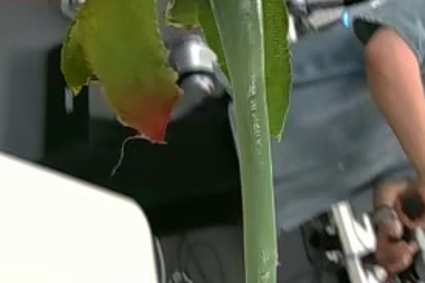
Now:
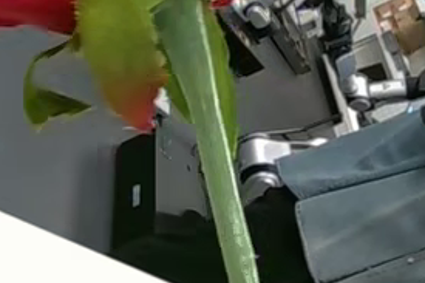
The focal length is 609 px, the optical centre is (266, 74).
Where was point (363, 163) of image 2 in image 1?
[298, 68]
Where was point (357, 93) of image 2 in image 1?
out of view
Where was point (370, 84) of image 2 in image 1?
out of view
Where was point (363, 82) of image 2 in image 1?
out of view
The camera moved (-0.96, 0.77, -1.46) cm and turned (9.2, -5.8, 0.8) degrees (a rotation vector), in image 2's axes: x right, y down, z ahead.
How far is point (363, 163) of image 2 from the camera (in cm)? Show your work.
Same point in image 1: (298, 68)
Lens distortion: small
Corrected for the turn = (298, 68) rotated by (-9.2, 5.8, -0.8) degrees = (362, 166)
Disparity in y = 166 − 163 = 3 px, too small to triangulate
Depth ≈ 128.7 cm
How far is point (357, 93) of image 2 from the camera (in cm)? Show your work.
Same point in image 1: out of view, so can't triangulate
Depth ≈ 228.1 cm
